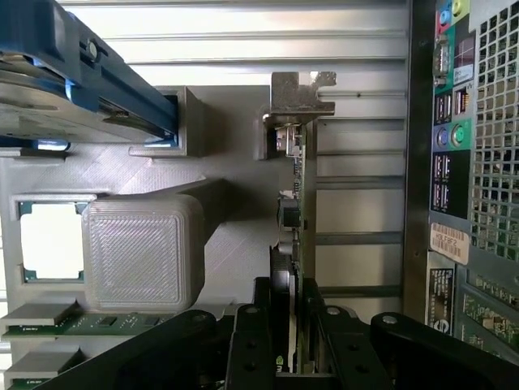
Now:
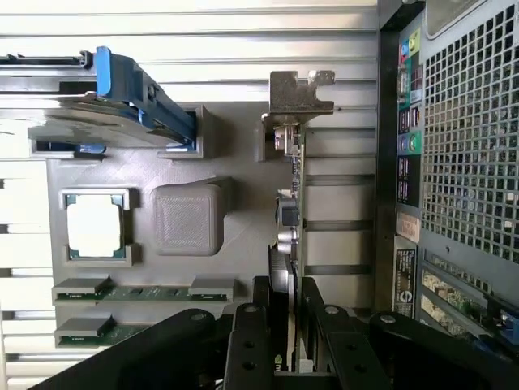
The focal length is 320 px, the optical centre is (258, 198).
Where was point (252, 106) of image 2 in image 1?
[252, 90]
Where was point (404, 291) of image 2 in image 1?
[439, 320]
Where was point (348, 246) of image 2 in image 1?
[369, 263]
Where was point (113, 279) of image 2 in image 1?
[82, 304]
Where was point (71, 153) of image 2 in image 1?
[18, 149]
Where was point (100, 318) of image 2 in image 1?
[65, 353]
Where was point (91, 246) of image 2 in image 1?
[50, 266]
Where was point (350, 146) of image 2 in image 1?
[372, 141]
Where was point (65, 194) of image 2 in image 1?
[17, 201]
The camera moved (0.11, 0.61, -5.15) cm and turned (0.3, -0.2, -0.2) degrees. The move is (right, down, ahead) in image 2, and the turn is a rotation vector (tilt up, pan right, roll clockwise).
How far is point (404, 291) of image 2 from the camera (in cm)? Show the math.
In image 1: (439, 320)
Lens distortion: small
With the camera's turn undone = (439, 320) rotated by (-0.3, 0.2, 0.2) degrees = (440, 323)
Disparity in x = 440 - 404 = 36 px
Pixels from centre = 440 - 258 = 182 px
Depth = (focal length * move right - pixels from centre * move ahead) / disparity = (320 * 0.11 - 182 * (-5.15)) / 36 = (35.2 - (-937.3)) / 36 = 972.5 / 36 = 27.0 cm
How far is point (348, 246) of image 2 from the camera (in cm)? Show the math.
In image 1: (369, 263)
Lens distortion: small
With the camera's turn undone = (369, 263) rotated by (-0.3, 0.2, 0.2) degrees = (370, 265)
Disparity in x = 370 - 348 = 22 px
Pixels from centre = 370 - 258 = 112 px
Depth = (focal length * move right - pixels from centre * move ahead) / disparity = (320 * 0.11 - 112 * (-5.15)) / 22 = (35.2 - (-576.8)) / 22 = 612 / 22 = 27.8 cm
